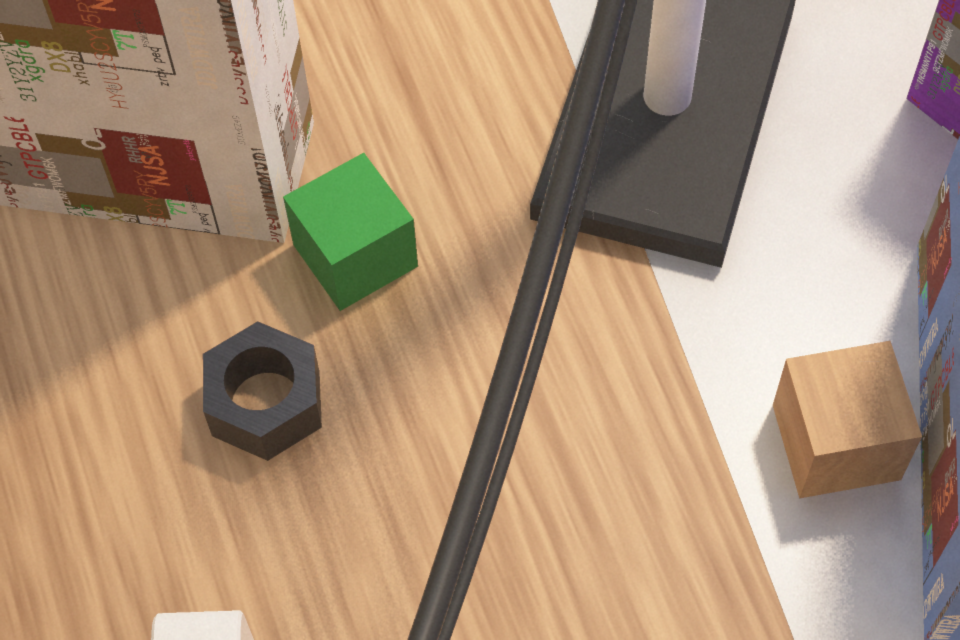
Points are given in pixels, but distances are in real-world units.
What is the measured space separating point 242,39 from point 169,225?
0.13 m

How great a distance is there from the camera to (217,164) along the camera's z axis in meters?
0.63

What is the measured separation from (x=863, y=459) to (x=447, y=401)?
0.475ft

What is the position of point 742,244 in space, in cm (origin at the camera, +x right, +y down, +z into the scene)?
(9.6, -2.8, 66.4)

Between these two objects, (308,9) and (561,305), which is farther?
(308,9)

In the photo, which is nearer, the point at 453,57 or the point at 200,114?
the point at 200,114

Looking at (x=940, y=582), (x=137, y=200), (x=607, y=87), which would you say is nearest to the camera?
(x=607, y=87)

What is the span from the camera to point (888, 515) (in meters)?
0.61

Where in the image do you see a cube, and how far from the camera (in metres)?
(845, 419), 0.591 metres

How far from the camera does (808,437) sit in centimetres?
58.9

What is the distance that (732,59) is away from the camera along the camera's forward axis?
0.69 m

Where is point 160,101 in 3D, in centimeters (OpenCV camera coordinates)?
(-10.5, -7.2, 59.7)

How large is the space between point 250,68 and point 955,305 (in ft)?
0.78

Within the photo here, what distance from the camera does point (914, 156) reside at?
0.68 metres

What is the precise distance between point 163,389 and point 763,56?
0.26 meters

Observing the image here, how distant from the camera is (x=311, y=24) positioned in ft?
2.35

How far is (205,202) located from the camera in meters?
0.65

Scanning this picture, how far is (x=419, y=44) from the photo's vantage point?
2.330ft
